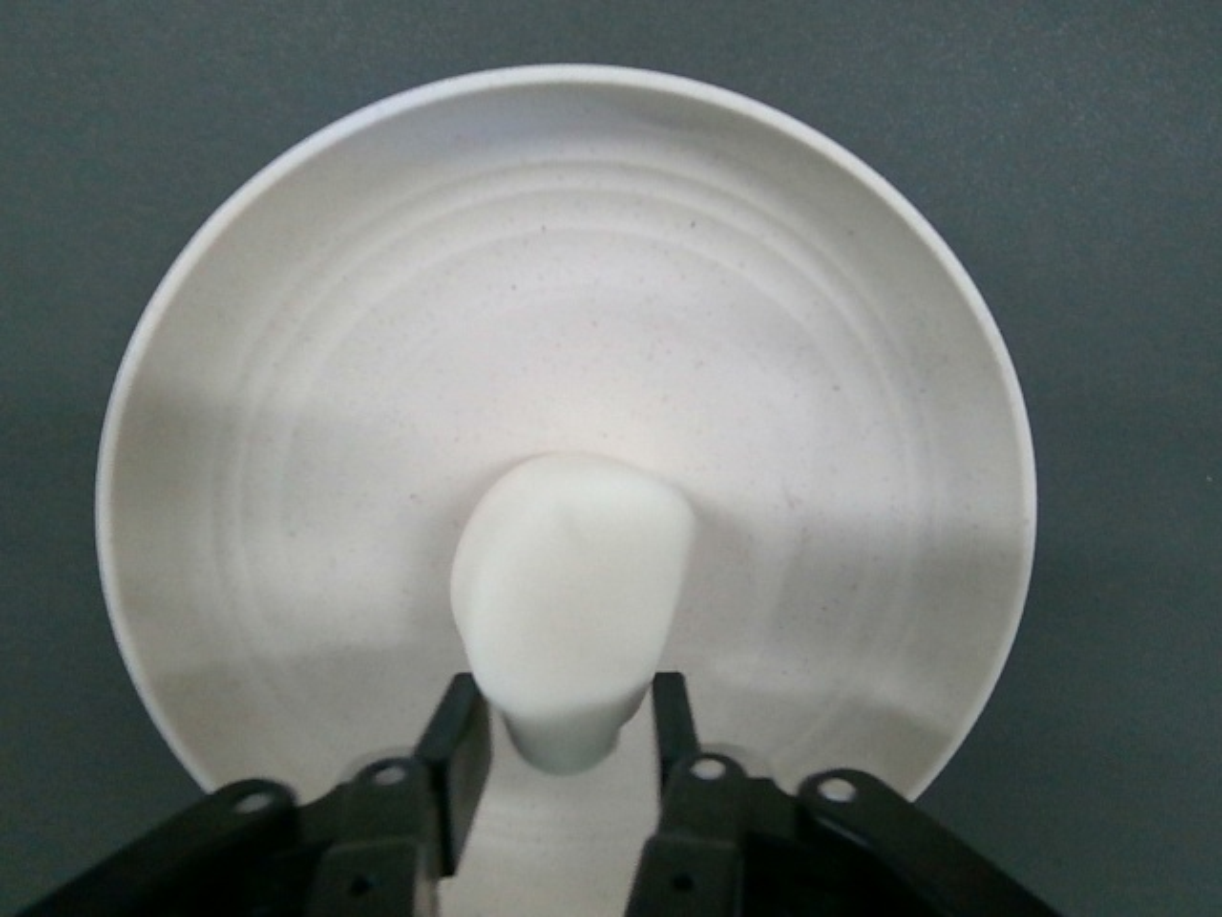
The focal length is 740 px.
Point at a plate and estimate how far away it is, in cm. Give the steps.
Position in the image: (510, 266)
Edges: (103, 432), (1027, 429)
Span in the image = sqrt((1027 - 103)^2 + (432 - 429)^2) = 924 px
Physical span ≈ 18.9 cm
Distance from the camera = focal length * physical span / span in the image = 740 * 18.9 / 924 = 15.1 cm
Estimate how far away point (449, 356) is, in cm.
16.3
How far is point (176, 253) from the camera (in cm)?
16.4
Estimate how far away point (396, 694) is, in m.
0.182
